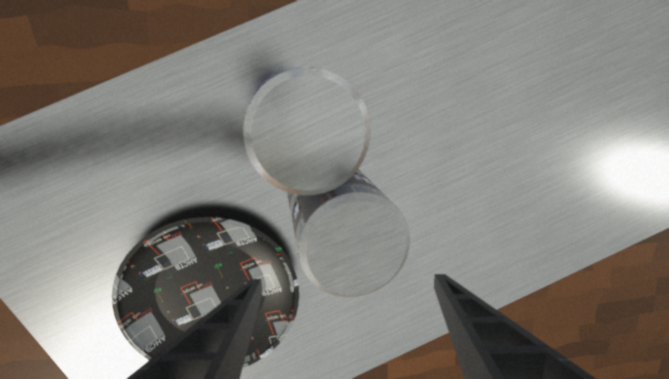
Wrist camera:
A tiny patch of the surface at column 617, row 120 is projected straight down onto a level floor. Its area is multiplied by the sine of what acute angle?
roughly 90°

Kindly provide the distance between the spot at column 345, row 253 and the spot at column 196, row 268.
roughly 171 mm

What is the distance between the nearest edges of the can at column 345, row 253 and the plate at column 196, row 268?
roughly 26 mm

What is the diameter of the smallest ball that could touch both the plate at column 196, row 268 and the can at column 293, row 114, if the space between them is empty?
roughly 63 mm

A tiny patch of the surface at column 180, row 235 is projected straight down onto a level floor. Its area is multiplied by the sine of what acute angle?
roughly 62°

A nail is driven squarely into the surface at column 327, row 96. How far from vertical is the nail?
roughly 0°

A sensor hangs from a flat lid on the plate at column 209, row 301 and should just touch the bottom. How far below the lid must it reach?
roughly 16 mm

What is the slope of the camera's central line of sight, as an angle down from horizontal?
roughly 71°

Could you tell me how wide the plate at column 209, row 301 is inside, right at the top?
roughly 144 mm

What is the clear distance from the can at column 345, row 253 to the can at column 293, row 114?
roughly 5 mm

